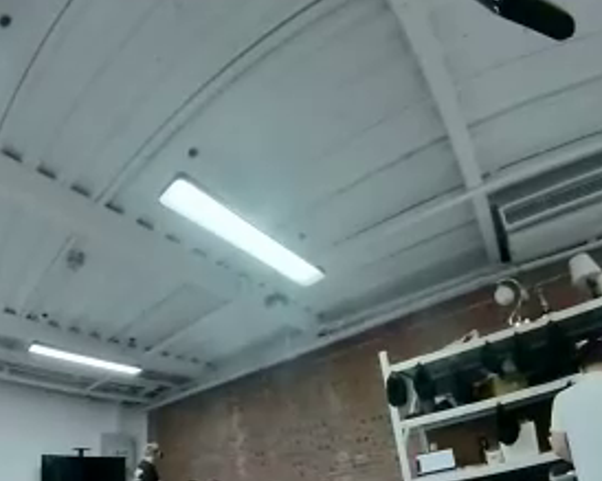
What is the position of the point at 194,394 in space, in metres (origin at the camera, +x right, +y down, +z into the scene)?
(-1.675, 2.206, 4.607)

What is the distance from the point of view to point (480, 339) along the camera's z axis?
1.983 metres

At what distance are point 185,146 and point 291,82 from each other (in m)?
0.691

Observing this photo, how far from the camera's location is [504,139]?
2004 millimetres

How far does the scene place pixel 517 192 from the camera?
224.6cm

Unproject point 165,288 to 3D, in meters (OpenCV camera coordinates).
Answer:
(-1.280, 0.409, 3.116)

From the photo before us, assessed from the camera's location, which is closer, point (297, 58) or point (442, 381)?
point (297, 58)

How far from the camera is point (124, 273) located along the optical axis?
2.856 meters

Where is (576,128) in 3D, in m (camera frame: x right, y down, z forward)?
(1.798, -0.899, 1.870)

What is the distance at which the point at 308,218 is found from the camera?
2549mm

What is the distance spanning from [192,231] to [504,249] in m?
2.635

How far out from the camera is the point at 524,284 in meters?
2.551

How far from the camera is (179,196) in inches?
68.32

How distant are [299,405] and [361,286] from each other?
4.933ft

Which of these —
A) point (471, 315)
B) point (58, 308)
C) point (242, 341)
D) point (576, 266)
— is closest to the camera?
point (576, 266)

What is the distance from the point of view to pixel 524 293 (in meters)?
2.134

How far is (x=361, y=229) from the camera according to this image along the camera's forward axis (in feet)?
8.777

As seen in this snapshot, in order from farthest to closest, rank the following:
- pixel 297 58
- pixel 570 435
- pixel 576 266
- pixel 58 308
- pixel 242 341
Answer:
pixel 242 341, pixel 58 308, pixel 576 266, pixel 297 58, pixel 570 435

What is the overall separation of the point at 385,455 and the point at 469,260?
2.108m

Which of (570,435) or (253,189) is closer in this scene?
(570,435)

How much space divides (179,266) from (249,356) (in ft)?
6.911

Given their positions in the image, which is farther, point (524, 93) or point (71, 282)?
point (71, 282)

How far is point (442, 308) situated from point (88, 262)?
10.387ft
